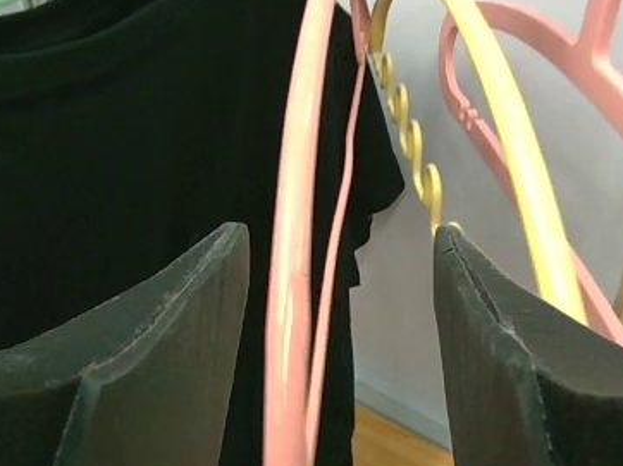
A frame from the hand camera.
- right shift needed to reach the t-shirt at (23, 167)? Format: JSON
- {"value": false}
